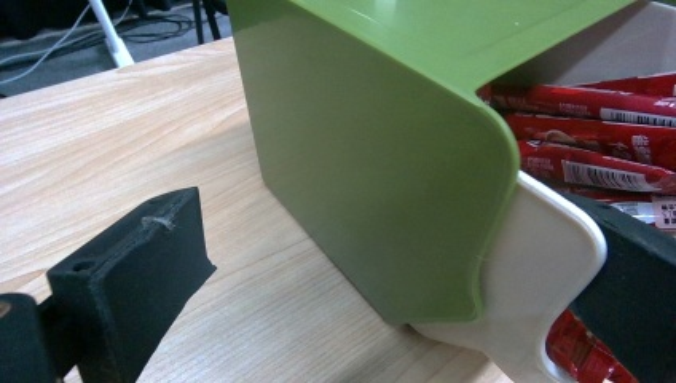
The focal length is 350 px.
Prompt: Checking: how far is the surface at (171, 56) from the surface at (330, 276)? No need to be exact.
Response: Around 28 centimetres.

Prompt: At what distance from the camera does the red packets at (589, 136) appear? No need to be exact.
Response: 15 centimetres, roughly.

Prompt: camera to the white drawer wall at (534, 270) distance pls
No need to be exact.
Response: Close to 8 centimetres.

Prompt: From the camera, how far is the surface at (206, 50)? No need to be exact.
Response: 34 centimetres from the camera.

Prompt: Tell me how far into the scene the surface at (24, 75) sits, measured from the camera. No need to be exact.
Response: It's about 141 centimetres away.

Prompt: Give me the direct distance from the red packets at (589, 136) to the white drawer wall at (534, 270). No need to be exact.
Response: Estimated: 10 centimetres.

